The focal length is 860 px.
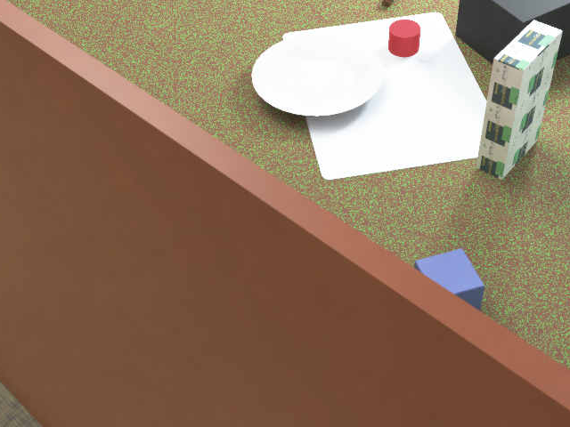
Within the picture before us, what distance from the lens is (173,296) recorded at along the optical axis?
0.752 metres

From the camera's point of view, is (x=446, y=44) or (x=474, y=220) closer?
(x=474, y=220)

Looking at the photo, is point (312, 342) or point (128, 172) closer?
point (312, 342)

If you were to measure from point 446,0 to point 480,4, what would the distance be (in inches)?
6.02

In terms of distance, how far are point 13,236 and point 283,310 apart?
56.6 cm

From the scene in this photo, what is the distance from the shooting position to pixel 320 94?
118.1 centimetres

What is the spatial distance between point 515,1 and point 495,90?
0.777 ft

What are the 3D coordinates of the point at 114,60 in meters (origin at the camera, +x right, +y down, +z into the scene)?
(-0.253, -0.228, 1.266)

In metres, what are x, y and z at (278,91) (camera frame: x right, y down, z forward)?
(-0.009, -0.170, 1.187)

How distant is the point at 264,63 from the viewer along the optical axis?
3.981 feet

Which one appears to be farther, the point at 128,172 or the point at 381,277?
the point at 128,172

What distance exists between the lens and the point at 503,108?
989mm

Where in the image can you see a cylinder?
(403, 37)

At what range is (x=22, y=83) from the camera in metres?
0.719

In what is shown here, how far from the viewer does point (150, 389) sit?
99.5cm

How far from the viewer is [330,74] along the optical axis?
47.67 inches

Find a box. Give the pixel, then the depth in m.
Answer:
[517,98], 0.965 m

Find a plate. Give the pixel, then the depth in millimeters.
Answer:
(317,75), 1211 millimeters

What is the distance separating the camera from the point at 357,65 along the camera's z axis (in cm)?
121.3

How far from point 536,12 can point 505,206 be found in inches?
11.21
